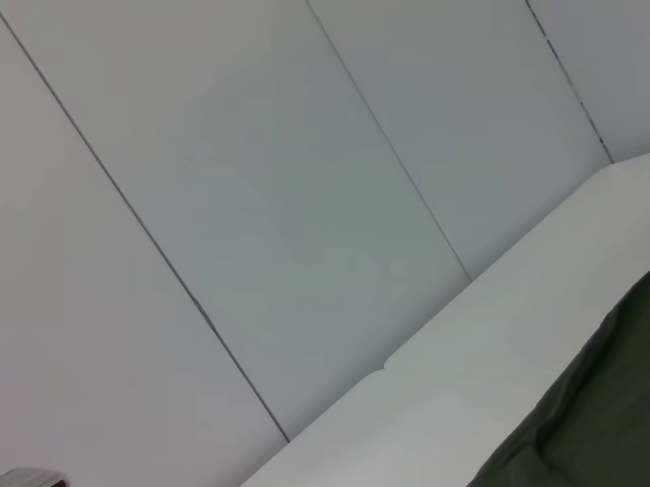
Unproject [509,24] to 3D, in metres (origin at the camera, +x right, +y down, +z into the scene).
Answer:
(0.308, -0.382, 1.071)

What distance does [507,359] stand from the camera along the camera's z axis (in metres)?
0.674

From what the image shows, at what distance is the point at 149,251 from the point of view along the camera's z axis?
79.7 centimetres

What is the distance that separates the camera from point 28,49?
0.755 metres

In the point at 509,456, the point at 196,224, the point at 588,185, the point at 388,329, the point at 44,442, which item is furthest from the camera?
the point at 588,185

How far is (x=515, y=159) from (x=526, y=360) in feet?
1.658

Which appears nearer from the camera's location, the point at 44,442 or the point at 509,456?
the point at 509,456

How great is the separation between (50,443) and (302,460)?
29.7 cm

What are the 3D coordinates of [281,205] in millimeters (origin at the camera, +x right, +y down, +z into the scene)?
(-70, -58, 876)

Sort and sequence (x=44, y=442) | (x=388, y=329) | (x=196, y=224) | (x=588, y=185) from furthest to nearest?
1. (x=588, y=185)
2. (x=388, y=329)
3. (x=196, y=224)
4. (x=44, y=442)

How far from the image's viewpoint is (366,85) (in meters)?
0.948

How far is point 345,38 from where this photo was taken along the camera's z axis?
93.8cm

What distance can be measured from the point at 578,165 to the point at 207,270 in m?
0.699

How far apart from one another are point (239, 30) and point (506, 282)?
51.9cm

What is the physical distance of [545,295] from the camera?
765 millimetres

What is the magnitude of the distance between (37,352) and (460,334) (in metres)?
0.523

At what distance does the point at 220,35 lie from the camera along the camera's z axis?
85.6 cm

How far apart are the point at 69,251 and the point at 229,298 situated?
207mm

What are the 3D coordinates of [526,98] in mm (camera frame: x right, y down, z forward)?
(340, -256, 1077)

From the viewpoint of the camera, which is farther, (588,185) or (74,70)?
(588,185)

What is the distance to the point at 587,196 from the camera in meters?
1.027

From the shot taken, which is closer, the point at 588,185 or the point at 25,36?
the point at 25,36

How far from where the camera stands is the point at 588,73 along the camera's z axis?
107.5cm
